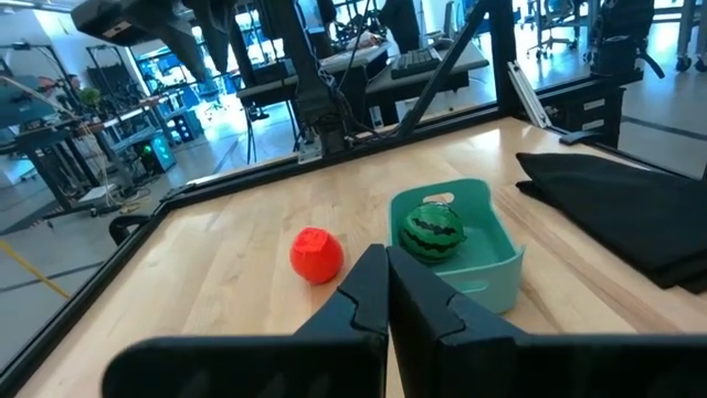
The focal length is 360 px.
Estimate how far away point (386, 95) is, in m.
1.074
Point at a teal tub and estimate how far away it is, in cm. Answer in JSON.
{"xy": [482, 270], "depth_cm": 25.9}
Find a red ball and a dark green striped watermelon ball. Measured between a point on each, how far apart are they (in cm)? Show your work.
Red ball: pixel (315, 250), depth ≈ 36.3 cm
Dark green striped watermelon ball: pixel (433, 237), depth ≈ 34.0 cm
Gap in the image plane ≈ 11.6 cm
Depth gap = 36.3 − 34.0 = 2.3 cm
Total distance = √(gap in the image plane² + depth gap²) = √(11.6² + 2.3²) = 11.8 cm
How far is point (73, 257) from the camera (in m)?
2.942
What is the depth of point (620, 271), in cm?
29.3
